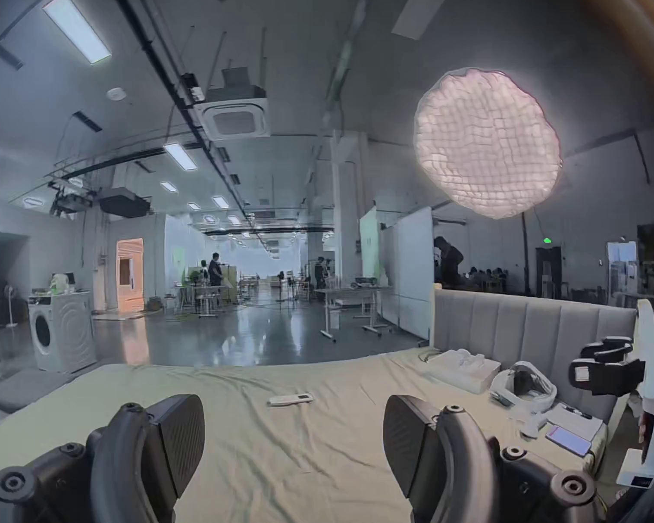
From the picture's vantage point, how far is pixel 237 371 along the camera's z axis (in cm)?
105.1

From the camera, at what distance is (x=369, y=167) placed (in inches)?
279.44

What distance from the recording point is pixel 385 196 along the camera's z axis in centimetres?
728.1

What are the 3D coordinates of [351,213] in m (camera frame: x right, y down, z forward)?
(0.673, -1.324, 6.683)

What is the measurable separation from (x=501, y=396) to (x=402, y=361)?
594mm

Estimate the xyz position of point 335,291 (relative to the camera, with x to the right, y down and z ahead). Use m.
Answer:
(0.121, 0.428, 3.510)

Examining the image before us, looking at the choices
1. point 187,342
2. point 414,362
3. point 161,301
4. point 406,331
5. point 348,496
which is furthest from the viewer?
point 161,301

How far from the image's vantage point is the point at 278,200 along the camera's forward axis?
832.0cm

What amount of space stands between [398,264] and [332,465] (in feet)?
12.440

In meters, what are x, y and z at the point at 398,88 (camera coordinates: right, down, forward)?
(1.713, -3.946, 4.608)

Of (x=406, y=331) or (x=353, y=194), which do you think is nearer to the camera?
(x=406, y=331)

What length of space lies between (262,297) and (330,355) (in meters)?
4.762

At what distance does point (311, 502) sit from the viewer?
0.323 meters

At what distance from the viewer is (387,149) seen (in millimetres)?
7473

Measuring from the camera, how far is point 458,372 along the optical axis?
2.746ft

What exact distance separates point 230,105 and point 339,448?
3.721 meters

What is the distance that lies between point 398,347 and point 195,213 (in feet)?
23.490

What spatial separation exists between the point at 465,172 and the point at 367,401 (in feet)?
4.221

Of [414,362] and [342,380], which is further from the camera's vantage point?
[414,362]

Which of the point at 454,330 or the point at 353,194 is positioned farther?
the point at 353,194

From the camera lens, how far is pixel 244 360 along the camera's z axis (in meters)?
2.565

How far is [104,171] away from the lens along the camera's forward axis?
4960mm

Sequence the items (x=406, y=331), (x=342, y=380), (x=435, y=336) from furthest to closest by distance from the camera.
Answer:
1. (x=406, y=331)
2. (x=435, y=336)
3. (x=342, y=380)
